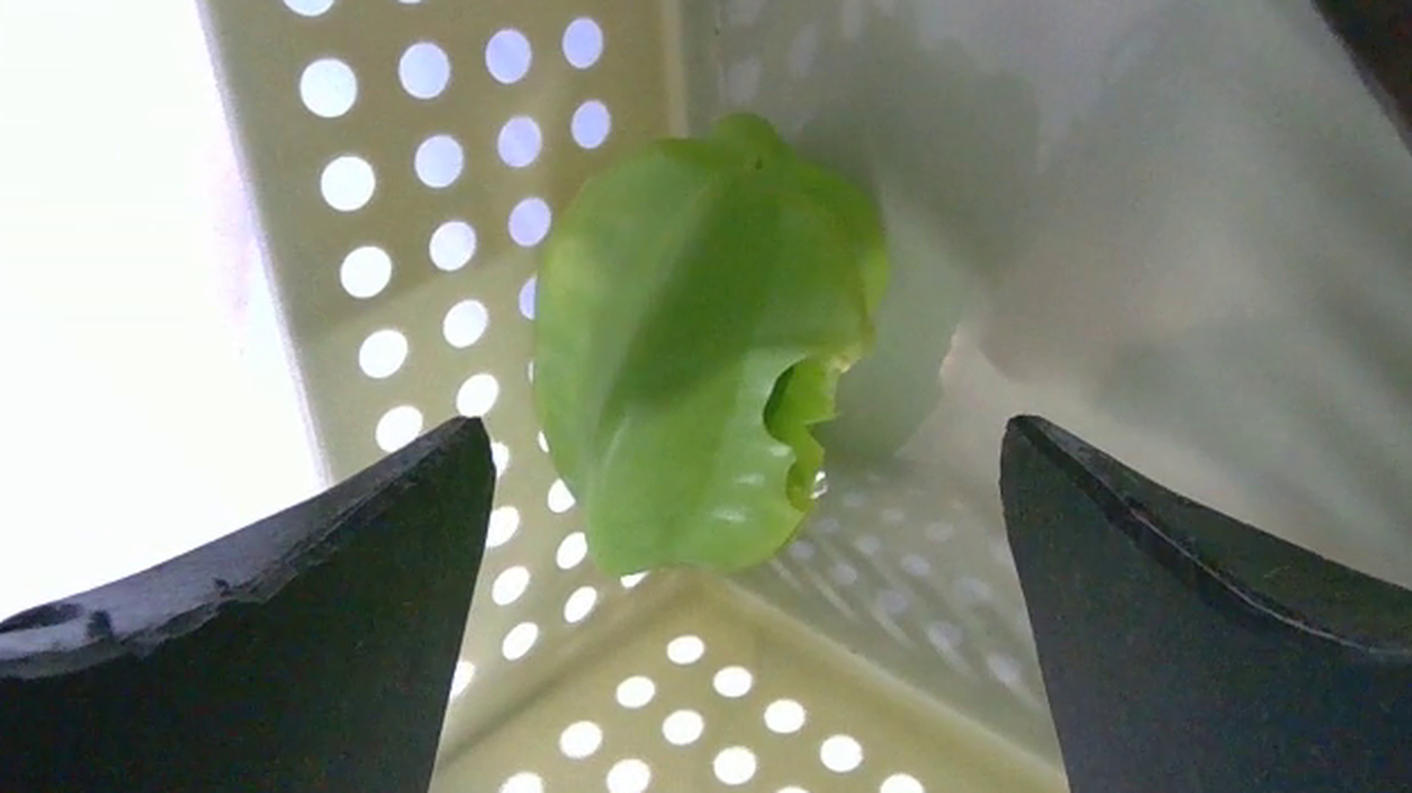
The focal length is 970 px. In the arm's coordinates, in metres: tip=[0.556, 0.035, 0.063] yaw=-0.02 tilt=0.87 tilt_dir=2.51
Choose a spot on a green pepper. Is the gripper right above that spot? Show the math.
Green pepper: pixel (700, 369)
Going straight down, the gripper lands at: (760, 431)
Offset right in the image ~ -0.007 m
Offset up in the image ~ 0.011 m
Image right, in the arm's axes = (cos(yaw), sin(yaw)) = (cos(-0.02), sin(-0.02)) = (1.000, -0.020)
Image up, in the arm's axes = (-sin(yaw), cos(yaw)) = (0.020, 1.000)
Move = offset right * image right + offset up * image up = -0.007 * (1.000, -0.020) + 0.011 * (0.020, 1.000) = (-0.007, 0.011) m
Goal = tip + move = (0.556, 0.035) + (-0.007, 0.011) = (0.549, 0.046) m
Length of the move = sqrt((-0.007)**2 + 0.011**2) = 0.013 m
Lined up (within 0.02 m)? 0.013 < 0.02, so yes
